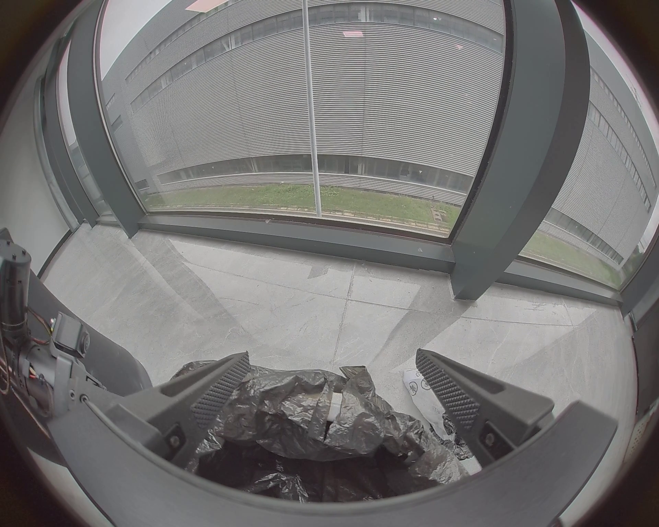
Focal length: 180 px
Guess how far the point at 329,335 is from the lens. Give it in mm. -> 349 mm
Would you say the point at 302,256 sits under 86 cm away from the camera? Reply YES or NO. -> YES
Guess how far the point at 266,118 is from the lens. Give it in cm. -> 33.4 cm
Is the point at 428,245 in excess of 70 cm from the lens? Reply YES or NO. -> NO
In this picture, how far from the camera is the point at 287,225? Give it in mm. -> 518 mm
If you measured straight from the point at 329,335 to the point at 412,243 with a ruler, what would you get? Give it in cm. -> 31.5 cm
